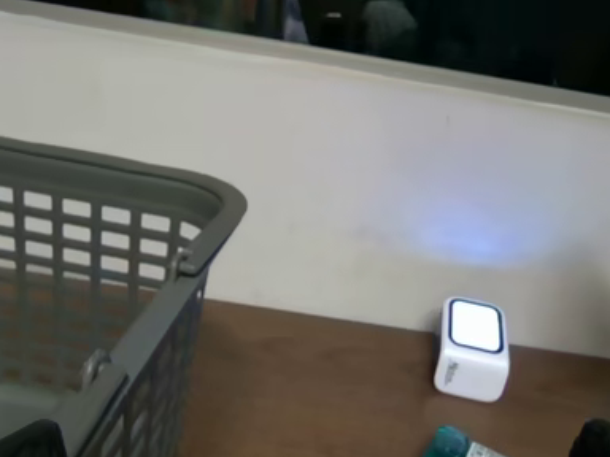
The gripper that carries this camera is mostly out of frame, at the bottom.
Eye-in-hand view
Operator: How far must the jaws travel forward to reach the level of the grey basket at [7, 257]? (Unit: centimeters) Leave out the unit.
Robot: 33.7
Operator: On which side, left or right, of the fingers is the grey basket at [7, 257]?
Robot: left
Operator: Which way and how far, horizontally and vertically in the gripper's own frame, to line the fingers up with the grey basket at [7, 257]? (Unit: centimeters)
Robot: left 26.4 / down 11.8
